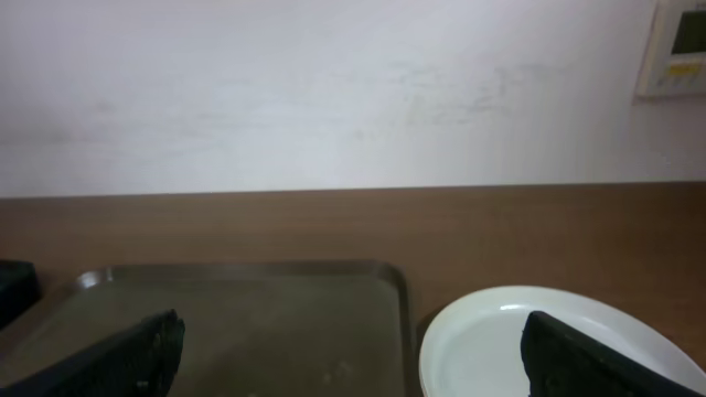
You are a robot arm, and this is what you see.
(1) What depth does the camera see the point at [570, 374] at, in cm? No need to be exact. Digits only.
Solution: 7
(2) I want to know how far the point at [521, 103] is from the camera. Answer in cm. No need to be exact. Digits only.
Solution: 55
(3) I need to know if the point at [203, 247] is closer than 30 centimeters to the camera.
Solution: no
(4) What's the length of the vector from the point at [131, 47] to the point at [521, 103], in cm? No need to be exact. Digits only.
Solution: 64
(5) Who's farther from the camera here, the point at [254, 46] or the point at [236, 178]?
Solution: point at [236, 178]
